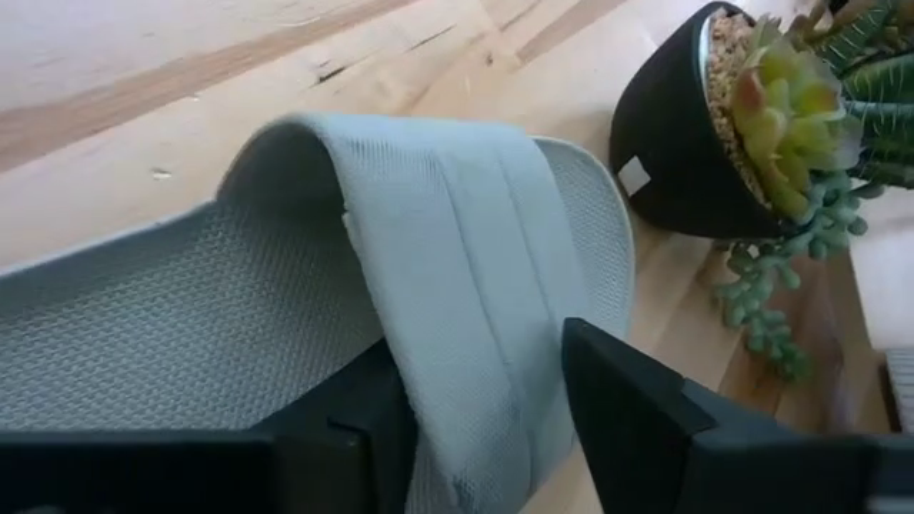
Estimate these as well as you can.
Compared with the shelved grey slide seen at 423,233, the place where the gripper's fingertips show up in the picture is lower.
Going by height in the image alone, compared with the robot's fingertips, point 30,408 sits lower.
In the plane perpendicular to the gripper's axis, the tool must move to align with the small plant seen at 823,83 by 5 inches right and 2 inches up.
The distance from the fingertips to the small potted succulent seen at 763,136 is 5 inches.
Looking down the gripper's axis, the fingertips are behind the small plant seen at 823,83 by 3 inches.
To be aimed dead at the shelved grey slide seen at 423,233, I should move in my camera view up.
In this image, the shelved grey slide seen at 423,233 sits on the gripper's left.
